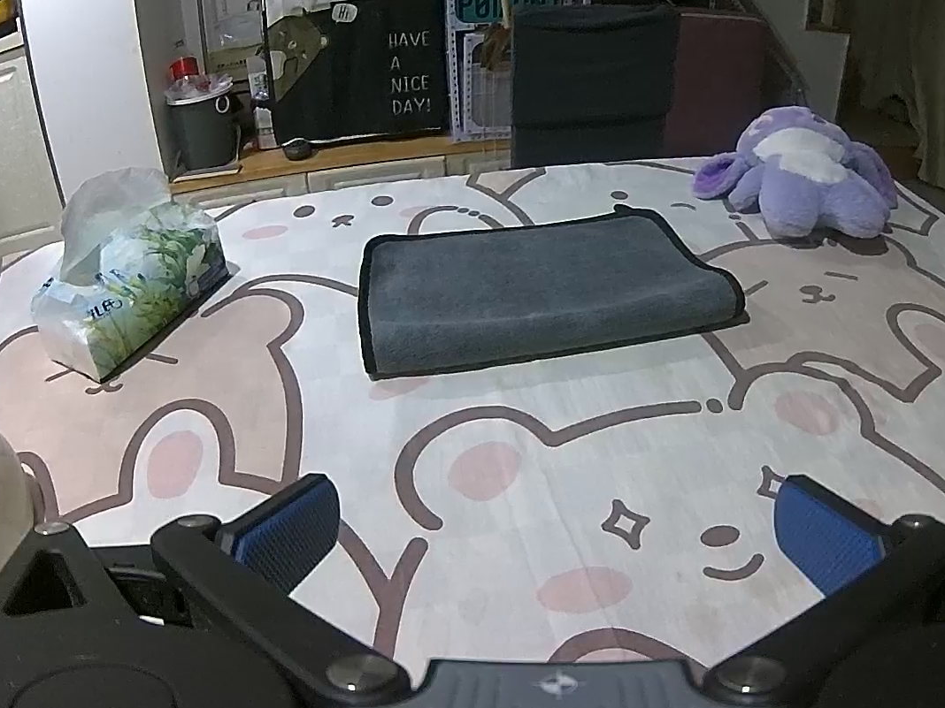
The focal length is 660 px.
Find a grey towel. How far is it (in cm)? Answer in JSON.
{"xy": [448, 301], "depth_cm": 52.4}
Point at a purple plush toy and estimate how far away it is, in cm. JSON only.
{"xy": [796, 166], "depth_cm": 65.3}
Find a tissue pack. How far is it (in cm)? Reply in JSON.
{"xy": [142, 254], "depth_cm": 46.5}
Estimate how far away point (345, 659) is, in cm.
6.3
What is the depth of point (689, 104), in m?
2.033
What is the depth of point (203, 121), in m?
1.935
